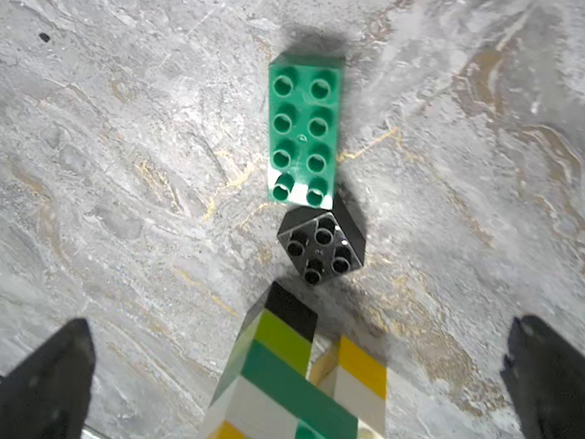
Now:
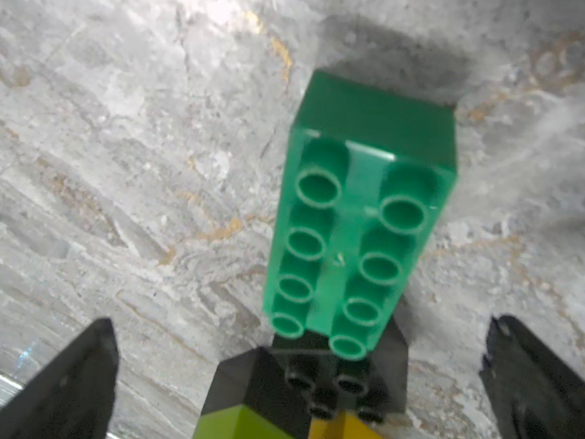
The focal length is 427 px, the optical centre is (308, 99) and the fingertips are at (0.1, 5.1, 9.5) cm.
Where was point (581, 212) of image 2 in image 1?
[418, 103]
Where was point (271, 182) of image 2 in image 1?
[267, 128]
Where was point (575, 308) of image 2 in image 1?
[441, 171]
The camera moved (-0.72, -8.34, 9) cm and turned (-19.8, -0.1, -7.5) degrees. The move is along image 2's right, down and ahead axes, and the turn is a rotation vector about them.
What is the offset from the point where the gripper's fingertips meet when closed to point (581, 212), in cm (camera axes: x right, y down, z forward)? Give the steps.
In image 1: (418, 103)
Lens distortion: small
Without the rotation = (418, 103) rotated by (19.8, 0.1, 7.5) degrees = (433, -34)
Disparity in y = -34 - 212 = -246 px
Pixels from centre = -34 - 99 = -133 px
Depth = (focal length * move down - pixels from centre * move ahead) / disparity = (427 * (-8.34) - (-133) * 9) / (-246) = (-3561.18 - (-1197)) / (-246) = -2364.18 / (-246) = 9.6 cm
Right of the camera ~ 6.2 cm
Down from the camera ~ 2.4 cm
Offset = (right, down, depth) - fingertips = (6.2, 2.4, 9.6) - (0.1, 5.1, 9.5) = (6.1, -2.7, 0.1) cm
If I closed now, would that point be between the fingertips? no
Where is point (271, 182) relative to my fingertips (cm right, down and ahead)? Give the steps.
In image 1: (267, 128)
Lens distortion: small
Without the rotation = (267, 128) rotated by (19.8, 0.1, 7.5) degrees = (273, -28)
Disparity in y = -28 - 182 = -210 px
Pixels from centre = -28 - 99 = -127 px
Depth = (focal length * move down - pixels from centre * move ahead) / disparity = (427 * (-8.34) - (-127) * 9) / (-210) = (-3561.18 - (-1143)) / (-210) = -2418.18 / (-210) = 11.5 cm
Right of the camera = (x - centre x) * depth / focal length = (271 - 308) * 11.5 / 427 = -1.0 cm
Down from the camera = (y - centre y) * depth / focal length = (182 - 99) * 11.5 / 427 = 2.2 cm
Offset = (right, down, depth) - fingertips = (-1.0, 2.2, 11.5) - (0.1, 5.1, 9.5) = (-1.1, -2.9, 2.0) cm
If I closed now, would that point be between the fingertips? no
